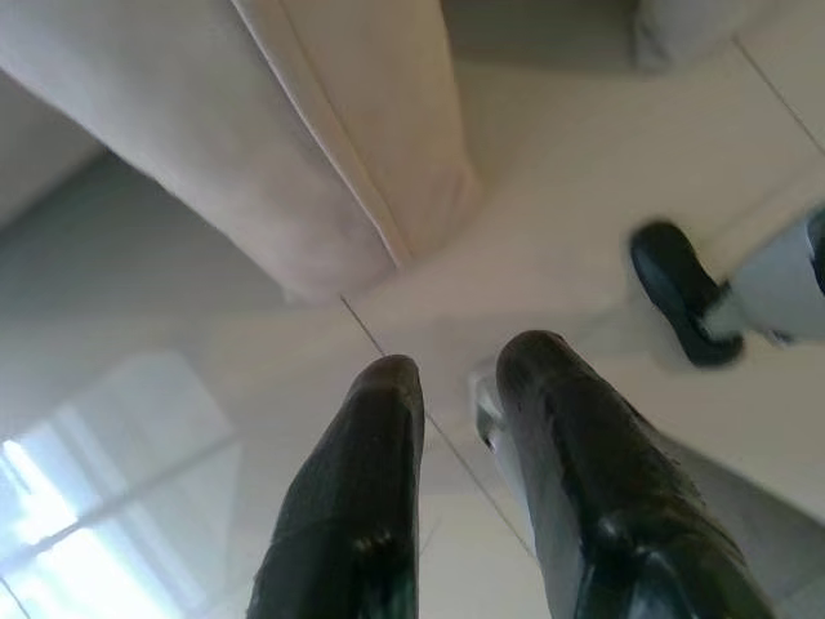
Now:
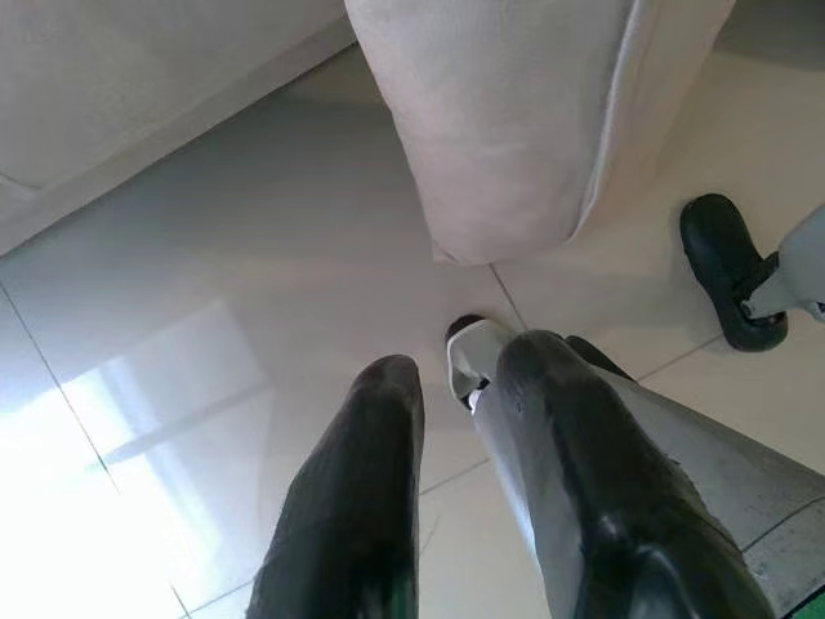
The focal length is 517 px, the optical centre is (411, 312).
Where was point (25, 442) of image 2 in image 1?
out of view
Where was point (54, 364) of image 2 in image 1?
out of view
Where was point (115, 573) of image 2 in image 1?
out of view
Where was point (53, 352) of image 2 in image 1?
out of view
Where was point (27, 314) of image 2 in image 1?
out of view
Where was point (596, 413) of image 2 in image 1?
on the gripper
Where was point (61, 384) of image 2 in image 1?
out of view
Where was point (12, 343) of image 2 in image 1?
out of view
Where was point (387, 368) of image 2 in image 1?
on the gripper
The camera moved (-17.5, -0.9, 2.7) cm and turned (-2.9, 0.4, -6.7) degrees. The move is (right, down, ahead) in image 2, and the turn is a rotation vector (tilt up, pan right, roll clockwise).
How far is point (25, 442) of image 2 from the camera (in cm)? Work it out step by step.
Same point in image 1: out of view, so can't triangulate
Estimated depth ≈ 68.5 cm
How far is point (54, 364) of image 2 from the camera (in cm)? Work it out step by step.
Same point in image 1: out of view, so can't triangulate
Estimated depth ≈ 70.1 cm
